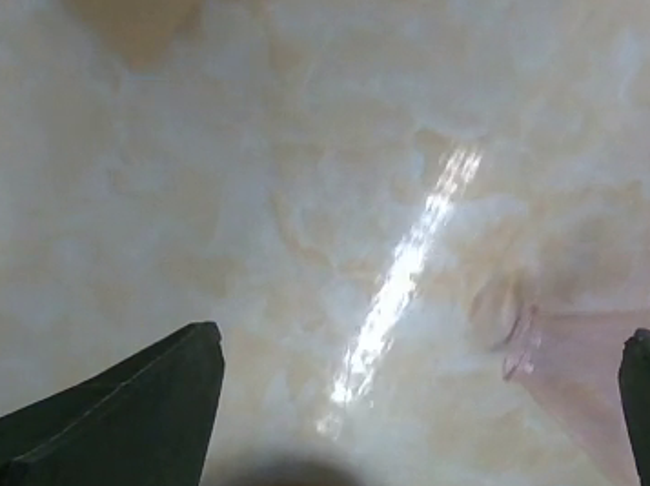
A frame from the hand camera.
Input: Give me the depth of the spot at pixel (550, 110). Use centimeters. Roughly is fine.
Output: 26 cm
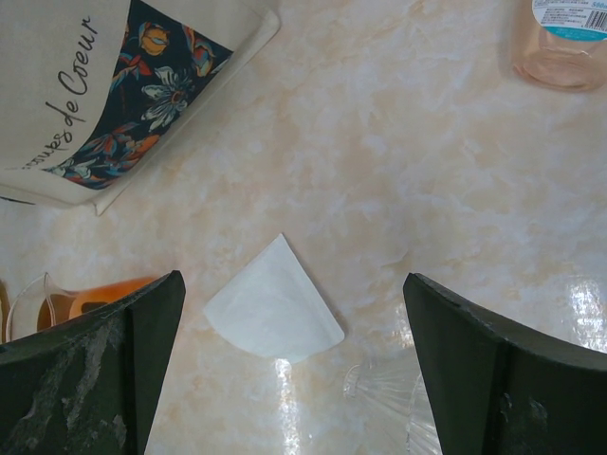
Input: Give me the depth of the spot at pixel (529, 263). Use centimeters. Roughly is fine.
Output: 27 cm
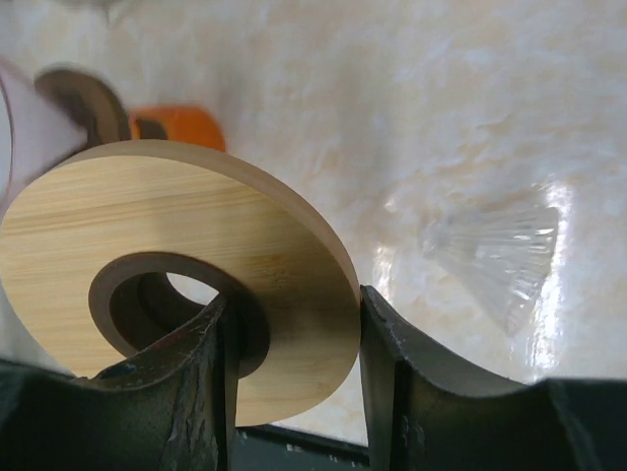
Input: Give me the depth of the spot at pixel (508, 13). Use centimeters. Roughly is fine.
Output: 30 cm
